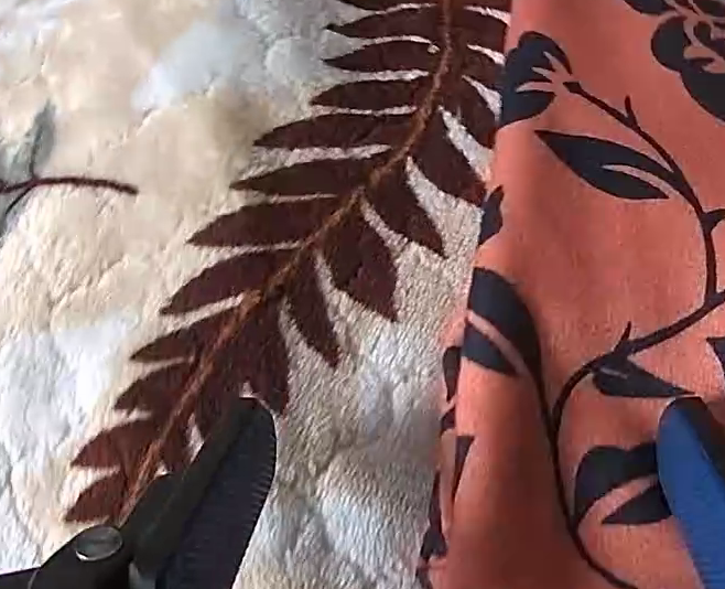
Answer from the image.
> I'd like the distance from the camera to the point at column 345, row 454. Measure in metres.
0.136 m.
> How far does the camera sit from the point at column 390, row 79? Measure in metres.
0.179 m.
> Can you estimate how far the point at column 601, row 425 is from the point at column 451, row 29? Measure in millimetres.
128 mm.
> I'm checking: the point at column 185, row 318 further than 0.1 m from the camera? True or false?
True.
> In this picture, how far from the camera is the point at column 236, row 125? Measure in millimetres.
168 mm.
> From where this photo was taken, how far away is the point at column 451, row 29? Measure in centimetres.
18.9 cm.
